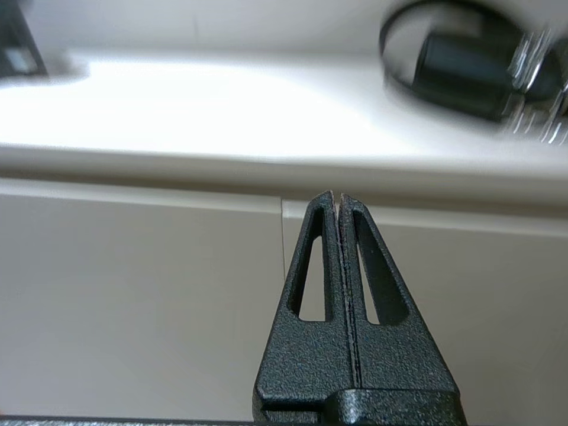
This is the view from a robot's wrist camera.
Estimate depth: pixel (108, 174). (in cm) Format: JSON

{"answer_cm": 36.2}

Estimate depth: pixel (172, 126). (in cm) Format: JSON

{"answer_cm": 38.3}

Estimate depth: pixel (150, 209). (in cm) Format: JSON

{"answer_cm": 36.9}

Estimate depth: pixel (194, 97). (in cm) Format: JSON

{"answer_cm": 44.3}

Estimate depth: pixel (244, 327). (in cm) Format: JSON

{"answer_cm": 44.5}

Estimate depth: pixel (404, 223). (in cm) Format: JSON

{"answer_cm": 33.1}

